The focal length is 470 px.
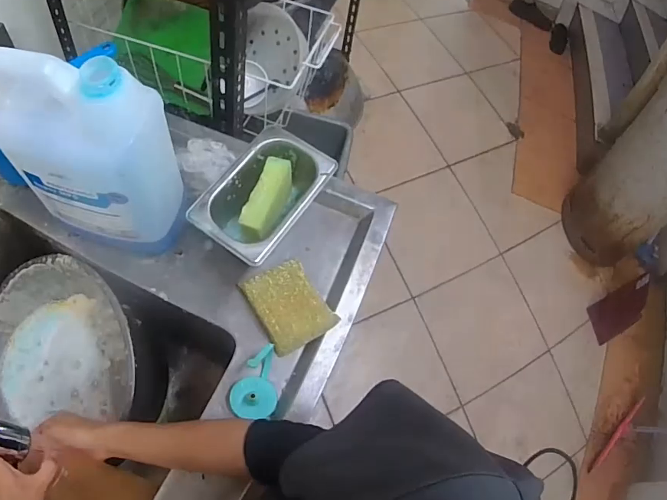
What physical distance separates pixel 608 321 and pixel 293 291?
59.44 inches

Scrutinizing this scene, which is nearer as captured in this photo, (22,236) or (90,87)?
(90,87)

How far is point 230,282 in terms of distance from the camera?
0.613 meters

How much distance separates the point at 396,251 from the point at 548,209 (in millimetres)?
694

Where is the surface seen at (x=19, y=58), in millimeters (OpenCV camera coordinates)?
(-295, -179, 348)

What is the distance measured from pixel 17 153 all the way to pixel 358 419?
422mm

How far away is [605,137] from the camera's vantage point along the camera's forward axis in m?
1.637

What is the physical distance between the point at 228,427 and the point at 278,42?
72.4cm

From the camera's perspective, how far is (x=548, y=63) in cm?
207.4

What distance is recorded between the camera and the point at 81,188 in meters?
0.436

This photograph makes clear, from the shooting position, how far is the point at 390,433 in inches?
12.47

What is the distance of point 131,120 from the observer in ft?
1.266

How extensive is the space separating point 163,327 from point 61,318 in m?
0.196

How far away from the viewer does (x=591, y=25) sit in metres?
2.011

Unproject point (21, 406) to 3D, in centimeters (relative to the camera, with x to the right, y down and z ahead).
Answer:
(-53.9, 31.1, 68.7)

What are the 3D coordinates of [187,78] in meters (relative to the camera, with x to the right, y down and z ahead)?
(-0.286, -0.344, 0.866)

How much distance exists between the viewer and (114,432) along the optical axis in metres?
0.481

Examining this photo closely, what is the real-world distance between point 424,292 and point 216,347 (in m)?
0.859

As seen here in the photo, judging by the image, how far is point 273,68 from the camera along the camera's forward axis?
897 mm
